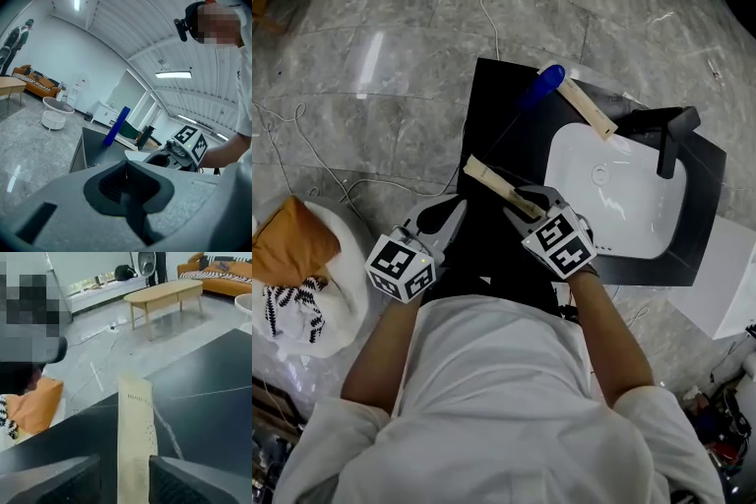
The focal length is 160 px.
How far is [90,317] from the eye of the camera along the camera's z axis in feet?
9.90

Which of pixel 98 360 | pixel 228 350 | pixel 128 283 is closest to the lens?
pixel 228 350

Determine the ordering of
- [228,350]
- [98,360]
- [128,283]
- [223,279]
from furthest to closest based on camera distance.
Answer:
[128,283]
[223,279]
[98,360]
[228,350]

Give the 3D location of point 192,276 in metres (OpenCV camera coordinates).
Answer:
(1.228, -1.870, 2.598)

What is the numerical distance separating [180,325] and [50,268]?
281.2 centimetres

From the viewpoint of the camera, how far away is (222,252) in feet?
7.62

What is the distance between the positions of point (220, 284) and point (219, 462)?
2849mm

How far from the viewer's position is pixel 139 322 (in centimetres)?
226.9

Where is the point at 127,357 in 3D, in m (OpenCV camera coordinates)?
(0.018, -0.220, 1.690)

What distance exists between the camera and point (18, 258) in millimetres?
2350

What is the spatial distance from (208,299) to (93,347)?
2107mm

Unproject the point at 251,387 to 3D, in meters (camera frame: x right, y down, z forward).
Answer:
(0.165, 0.012, 0.184)

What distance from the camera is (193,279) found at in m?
2.56

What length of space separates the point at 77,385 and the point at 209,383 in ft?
4.79

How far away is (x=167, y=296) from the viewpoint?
159.3 cm

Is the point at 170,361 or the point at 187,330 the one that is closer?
the point at 170,361

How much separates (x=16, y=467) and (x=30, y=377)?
0.12 meters

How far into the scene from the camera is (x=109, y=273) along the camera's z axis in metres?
3.31

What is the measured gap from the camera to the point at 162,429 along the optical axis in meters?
0.18

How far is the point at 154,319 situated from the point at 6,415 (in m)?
2.12

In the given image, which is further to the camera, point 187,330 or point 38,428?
point 187,330

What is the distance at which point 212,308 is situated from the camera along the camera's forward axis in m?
2.18

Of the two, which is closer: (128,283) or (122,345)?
(122,345)
